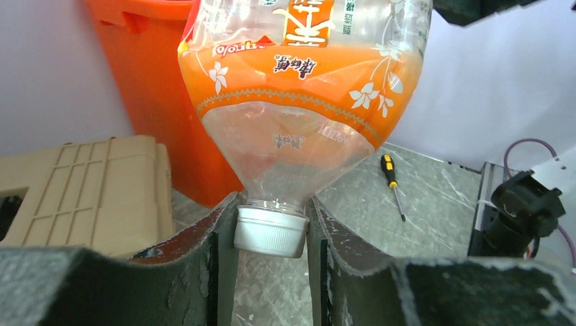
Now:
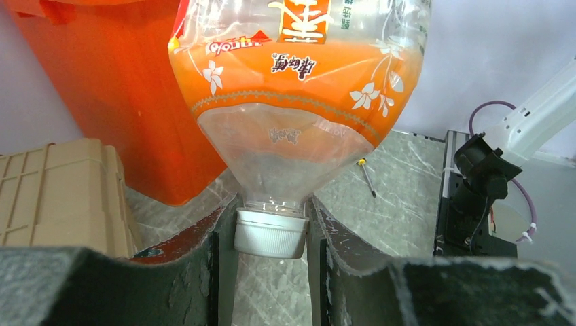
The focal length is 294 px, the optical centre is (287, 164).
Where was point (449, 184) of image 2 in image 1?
[483, 217]
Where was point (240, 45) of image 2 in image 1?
moved
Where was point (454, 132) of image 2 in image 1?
[492, 165]
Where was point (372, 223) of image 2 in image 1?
[399, 246]
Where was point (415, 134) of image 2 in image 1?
[450, 163]
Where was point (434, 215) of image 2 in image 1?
[465, 247]
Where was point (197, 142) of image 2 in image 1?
hidden
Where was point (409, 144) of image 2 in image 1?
[443, 172]
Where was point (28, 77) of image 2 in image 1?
[97, 77]
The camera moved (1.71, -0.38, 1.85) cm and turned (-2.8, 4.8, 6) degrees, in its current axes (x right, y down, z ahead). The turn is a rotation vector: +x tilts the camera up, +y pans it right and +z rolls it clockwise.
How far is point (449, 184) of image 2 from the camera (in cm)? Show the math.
Match in image 1: (483, 217)
Lens distortion: small
Without the rotation = (483, 217) rotated by (2.8, -4.8, -6) degrees = (452, 182)
Parallax in x = 452 - 449 = 3 px, too small to triangulate
Estimated depth: about 61.0 cm
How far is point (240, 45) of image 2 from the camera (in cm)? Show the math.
Match in image 1: it moved, so can't triangulate
Estimated depth: about 11.2 cm
